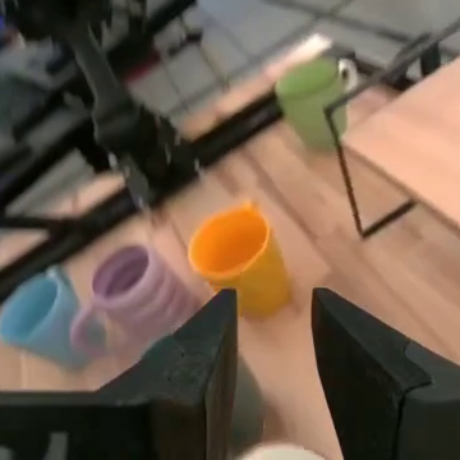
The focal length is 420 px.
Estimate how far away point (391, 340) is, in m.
0.075
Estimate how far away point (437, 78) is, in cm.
37.4
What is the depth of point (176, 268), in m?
0.563
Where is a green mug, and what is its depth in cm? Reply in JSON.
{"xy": [323, 77], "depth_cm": 54.1}
